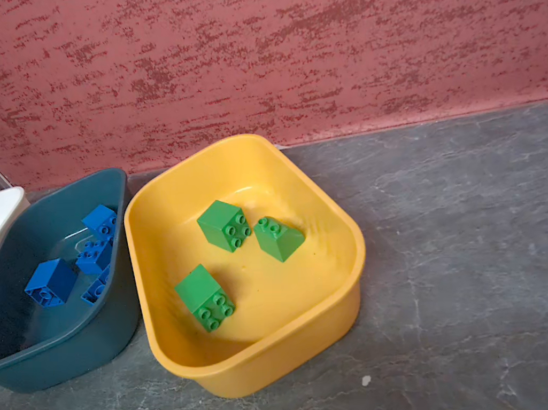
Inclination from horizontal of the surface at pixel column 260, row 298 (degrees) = 2°
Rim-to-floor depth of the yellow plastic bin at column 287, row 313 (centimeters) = 6.3 cm
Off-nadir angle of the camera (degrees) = 52°
